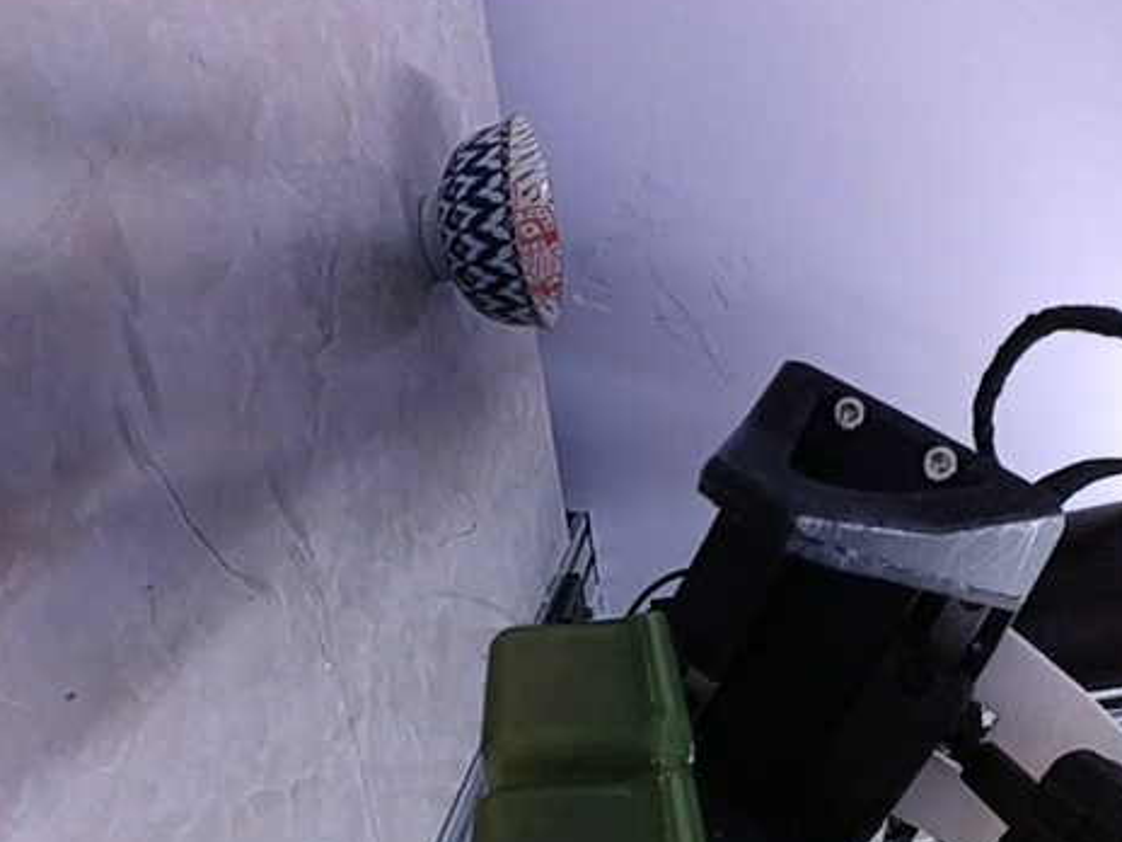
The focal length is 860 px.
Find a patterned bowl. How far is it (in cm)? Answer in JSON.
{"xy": [489, 216], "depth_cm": 37.8}
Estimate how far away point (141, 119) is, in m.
0.194
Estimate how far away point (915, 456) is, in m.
0.158
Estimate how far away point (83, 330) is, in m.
0.173
